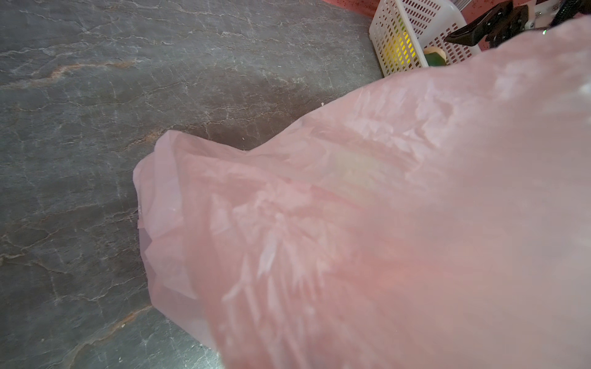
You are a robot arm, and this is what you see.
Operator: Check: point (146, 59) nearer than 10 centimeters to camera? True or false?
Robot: false
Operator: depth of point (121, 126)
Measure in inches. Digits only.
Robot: 9.4
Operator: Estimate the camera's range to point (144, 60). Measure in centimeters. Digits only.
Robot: 27.6
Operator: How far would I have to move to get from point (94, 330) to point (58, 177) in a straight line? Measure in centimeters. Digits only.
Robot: 14.0
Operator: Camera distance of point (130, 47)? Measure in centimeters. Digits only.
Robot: 27.4
